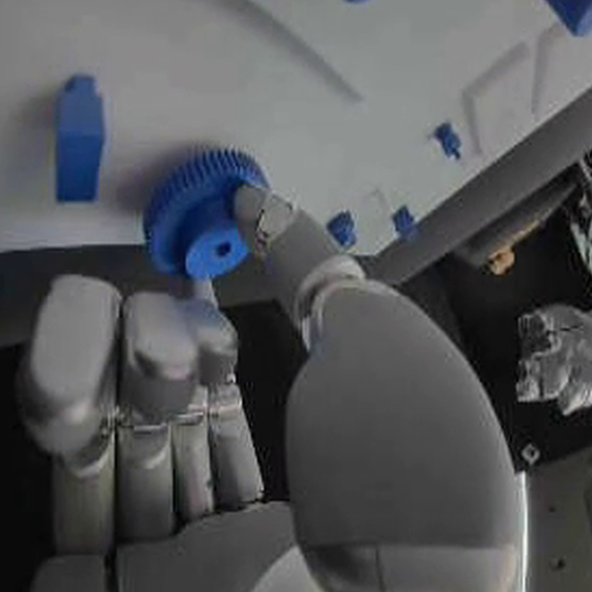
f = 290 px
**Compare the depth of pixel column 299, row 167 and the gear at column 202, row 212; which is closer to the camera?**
The gear at column 202, row 212

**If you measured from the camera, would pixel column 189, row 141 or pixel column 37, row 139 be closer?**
Pixel column 37, row 139

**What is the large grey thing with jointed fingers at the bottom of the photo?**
A robot hand

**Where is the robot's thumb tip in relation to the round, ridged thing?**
The thumb tip is pressed against the right side of the round, ridged thing.

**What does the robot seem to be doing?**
Picking up or handling a part

